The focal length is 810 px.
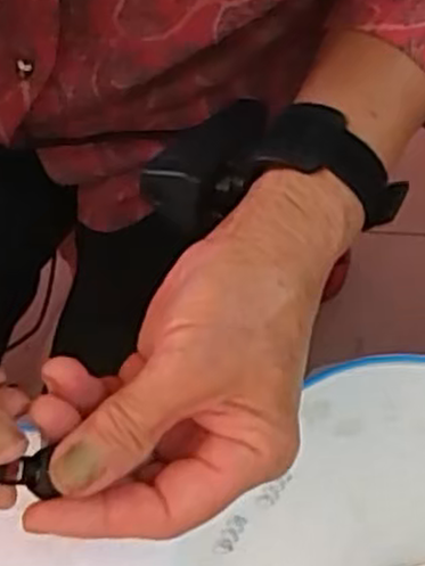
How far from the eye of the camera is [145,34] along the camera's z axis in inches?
15.16

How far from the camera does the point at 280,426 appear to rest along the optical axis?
0.942 ft

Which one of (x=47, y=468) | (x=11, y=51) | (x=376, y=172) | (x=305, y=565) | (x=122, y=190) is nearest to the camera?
(x=47, y=468)

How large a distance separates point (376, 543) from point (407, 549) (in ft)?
0.045

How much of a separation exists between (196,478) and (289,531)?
106 mm

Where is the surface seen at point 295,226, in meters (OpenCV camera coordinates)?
(0.032, -0.022, 0.304)

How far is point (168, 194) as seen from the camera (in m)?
0.353

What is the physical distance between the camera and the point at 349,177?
1.049 ft

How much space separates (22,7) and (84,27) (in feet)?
0.102

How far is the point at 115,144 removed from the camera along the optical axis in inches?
19.57

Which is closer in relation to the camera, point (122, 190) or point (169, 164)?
point (169, 164)

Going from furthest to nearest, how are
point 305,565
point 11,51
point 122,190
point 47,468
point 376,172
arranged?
point 122,190
point 11,51
point 305,565
point 376,172
point 47,468

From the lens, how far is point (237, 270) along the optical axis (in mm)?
288

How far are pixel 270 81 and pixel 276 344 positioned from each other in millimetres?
230

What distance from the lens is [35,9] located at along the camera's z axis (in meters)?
0.373

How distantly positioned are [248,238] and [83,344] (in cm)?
30.2

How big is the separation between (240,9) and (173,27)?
0.113 ft

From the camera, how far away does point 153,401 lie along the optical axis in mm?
276

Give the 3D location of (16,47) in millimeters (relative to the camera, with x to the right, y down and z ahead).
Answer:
(-98, -119, 414)

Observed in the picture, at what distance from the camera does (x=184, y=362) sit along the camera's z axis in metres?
0.275

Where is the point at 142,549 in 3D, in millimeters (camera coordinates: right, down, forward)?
(-30, 117, 366)

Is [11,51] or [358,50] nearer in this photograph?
[358,50]

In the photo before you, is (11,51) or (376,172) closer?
(376,172)
